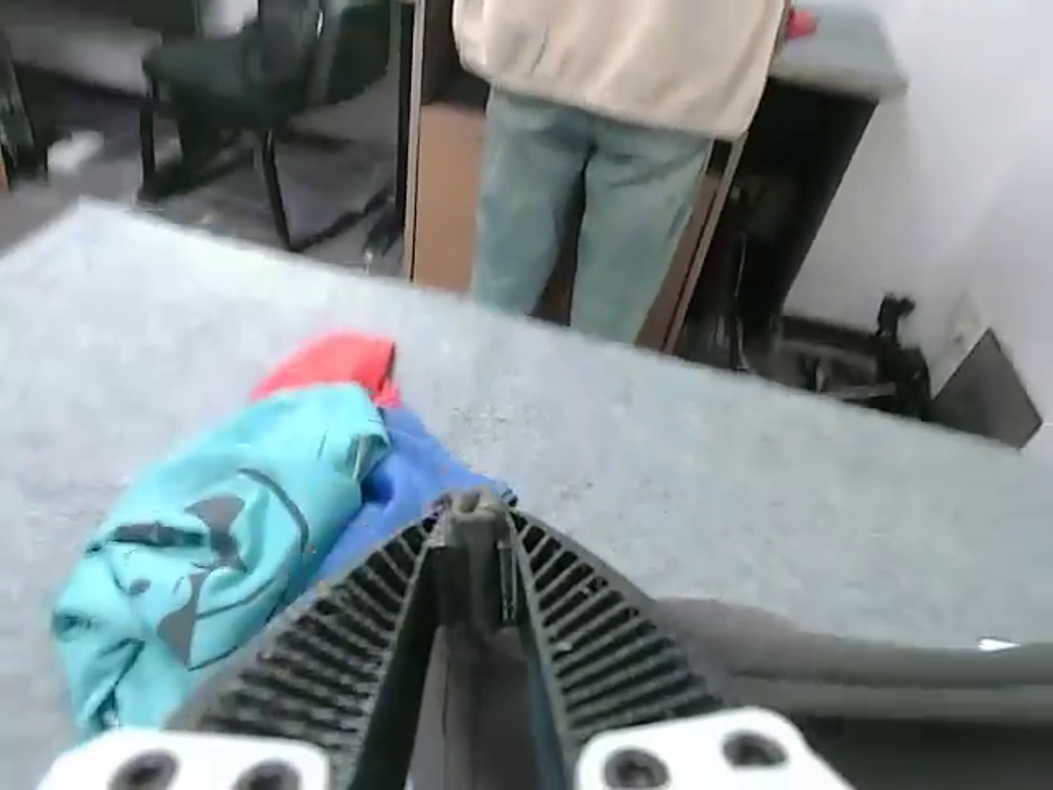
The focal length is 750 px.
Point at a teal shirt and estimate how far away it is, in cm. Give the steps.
Pixel: (221, 534)
Edge pixels: (66, 678), (367, 398)
Size in pixels = sqrt((367 - 66)^2 + (678 - 398)^2) = 411 px
True size: about 19.5 cm
Depth = focal length * true size / size in pixels = 750 * 19.5 / 411 = 35.6 cm
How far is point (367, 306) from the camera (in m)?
0.586
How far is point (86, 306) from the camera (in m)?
0.542
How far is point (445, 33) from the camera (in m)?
1.307
